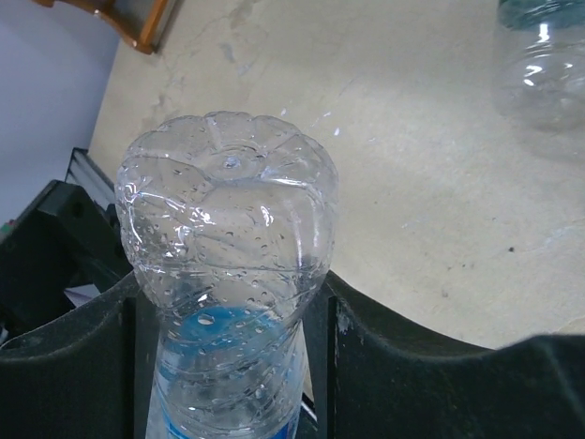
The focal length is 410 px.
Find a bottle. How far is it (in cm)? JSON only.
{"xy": [227, 178], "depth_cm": 11.4}
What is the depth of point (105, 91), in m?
0.716
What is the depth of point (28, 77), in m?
0.671
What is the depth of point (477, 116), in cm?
29.3
